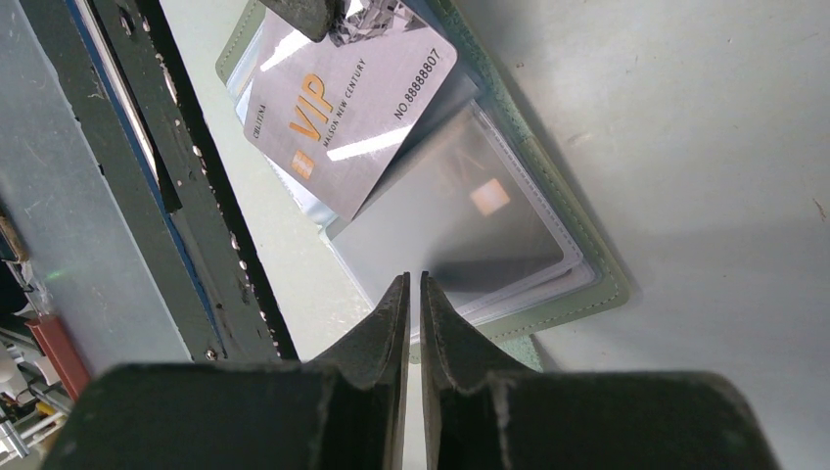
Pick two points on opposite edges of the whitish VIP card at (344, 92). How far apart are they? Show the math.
Physical size: about 5.4 cm
Edges: (263, 38), (407, 134)
Size in the image = sqrt((407 - 263)^2 + (134 - 38)^2) = 173 px
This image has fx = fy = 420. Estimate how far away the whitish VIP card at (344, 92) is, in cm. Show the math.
Depth = focal length * physical size / size in the image = 420 * 5.4 / 173 = 13.1 cm
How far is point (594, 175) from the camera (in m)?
0.122
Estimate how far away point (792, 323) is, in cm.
11.0
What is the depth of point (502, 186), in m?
0.126
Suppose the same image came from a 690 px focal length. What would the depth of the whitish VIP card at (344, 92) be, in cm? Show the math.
Depth = focal length * physical size / size in the image = 690 * 5.4 / 173 = 21.5 cm
